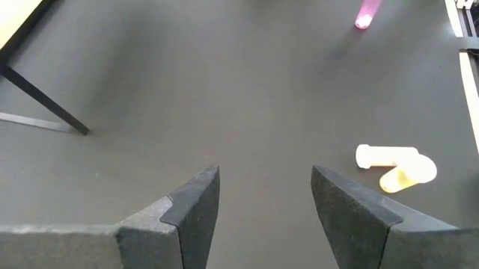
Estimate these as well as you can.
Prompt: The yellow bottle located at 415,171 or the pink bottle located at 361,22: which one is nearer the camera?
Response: yellow bottle

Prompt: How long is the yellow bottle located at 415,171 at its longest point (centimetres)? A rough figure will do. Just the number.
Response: 6

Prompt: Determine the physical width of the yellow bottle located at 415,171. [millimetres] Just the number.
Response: 28

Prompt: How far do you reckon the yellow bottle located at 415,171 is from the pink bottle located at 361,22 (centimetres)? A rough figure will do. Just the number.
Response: 28

